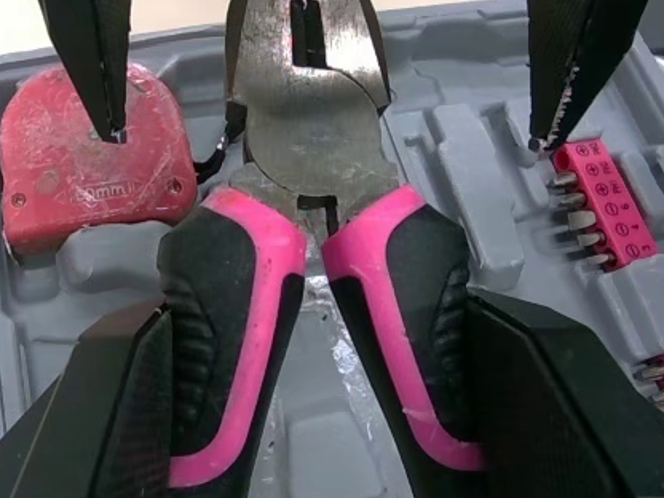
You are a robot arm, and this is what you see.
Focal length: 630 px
Between the spot at pixel [548, 67] and the red tape measure at pixel [90, 162], the object deeper in the scene is the red tape measure at pixel [90, 162].
Between the spot at pixel [616, 112] and the pliers at pixel [305, 162], the object deeper in the scene is the spot at pixel [616, 112].
Between the spot at pixel [553, 299] and the spot at pixel [86, 71], the object deeper in the scene is the spot at pixel [553, 299].
Between the spot at pixel [79, 177] and the spot at pixel [270, 393], the object deeper in the scene is the spot at pixel [79, 177].
The red tape measure at pixel [90, 162] and the pliers at pixel [305, 162] are 10.6cm apart.
The spot at pixel [395, 390] is at a depth of 8.4cm.
A straight line from the spot at pixel [616, 112] to the spot at pixel [79, 177] would be 19.6cm long.
